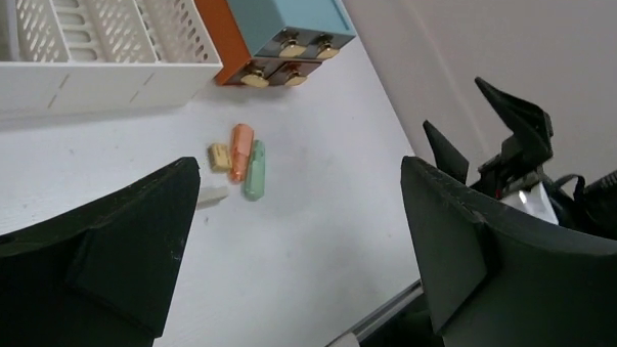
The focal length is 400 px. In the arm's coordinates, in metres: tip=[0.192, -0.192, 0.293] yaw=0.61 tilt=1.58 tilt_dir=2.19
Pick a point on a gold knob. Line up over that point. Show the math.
Gold knob: pixel (291, 49)
Spot straight below the gripper: (62, 317)
Offset right in the image ≈ 0.123 m
Offset up in the image ≈ 0.318 m
Image right, in the arm's axes = (cos(yaw), sin(yaw)) = (cos(0.61), sin(0.61)) = (0.820, 0.573)
Image up, in the arm's axes = (-sin(yaw), cos(yaw)) = (-0.573, 0.820)
Move = offset right * image right + offset up * image up = 0.123 * (0.820, 0.573) + 0.318 * (-0.573, 0.820) = (-0.081, 0.331) m
Goal = tip + move = (0.192, -0.192) + (-0.081, 0.331) = (0.111, 0.139) m
Length of the move = sqrt((-0.081)^2 + 0.331^2) = 0.341 m
Already lined up (within 0.02 m)? 0.341 >= 0.02, so no
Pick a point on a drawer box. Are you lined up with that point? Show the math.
Drawer box: pixel (285, 8)
Spot straight below the gripper: (62, 317)
Offset right in the image ≈ 0.090 m
Offset up in the image ≈ 0.341 m
Image right, in the arm's axes = (cos(yaw), sin(yaw)) = (cos(0.61), sin(0.61)) = (0.820, 0.573)
Image up, in the arm's axes = (-sin(yaw), cos(yaw)) = (-0.573, 0.820)
Move = offset right * image right + offset up * image up = 0.090 * (0.820, 0.573) + 0.341 * (-0.573, 0.820) = (-0.122, 0.331) m
Goal = tip + move = (0.192, -0.192) + (-0.122, 0.331) = (0.070, 0.139) m
Length of the move = sqrt((-0.122)^2 + 0.331^2) = 0.353 m
Lined up (within 0.02 m)? 0.353 >= 0.02, so no
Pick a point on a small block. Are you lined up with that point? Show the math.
Small block: pixel (218, 152)
Spot straight below the gripper: (62, 317)
Offset right in the image ≈ 0.102 m
Offset up in the image ≈ 0.205 m
Image right, in the arm's axes = (cos(yaw), sin(yaw)) = (cos(0.61), sin(0.61)) = (0.820, 0.573)
Image up, in the arm's axes = (-sin(yaw), cos(yaw)) = (-0.573, 0.820)
Move = offset right * image right + offset up * image up = 0.102 * (0.820, 0.573) + 0.205 * (-0.573, 0.820) = (-0.034, 0.227) m
Goal = tip + move = (0.192, -0.192) + (-0.034, 0.227) = (0.158, 0.035) m
Length of the move = sqrt((-0.034)^2 + 0.227^2) = 0.230 m
Lined up (within 0.02 m)? 0.230 >= 0.02, so no
